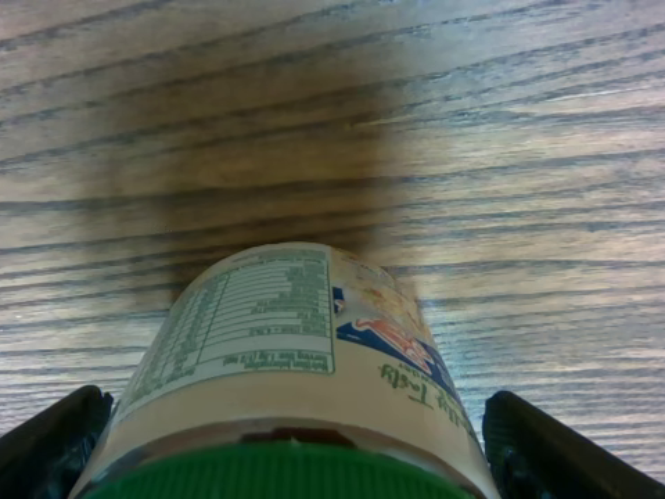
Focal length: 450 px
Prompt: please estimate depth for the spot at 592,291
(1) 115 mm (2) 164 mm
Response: (1) 115 mm

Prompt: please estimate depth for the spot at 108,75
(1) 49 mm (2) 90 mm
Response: (2) 90 mm

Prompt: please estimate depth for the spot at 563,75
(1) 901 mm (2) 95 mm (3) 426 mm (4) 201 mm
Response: (2) 95 mm

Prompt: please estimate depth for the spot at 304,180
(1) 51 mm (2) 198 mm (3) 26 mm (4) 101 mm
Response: (4) 101 mm

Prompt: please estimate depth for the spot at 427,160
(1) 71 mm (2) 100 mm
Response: (2) 100 mm

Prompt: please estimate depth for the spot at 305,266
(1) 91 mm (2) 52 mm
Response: (1) 91 mm

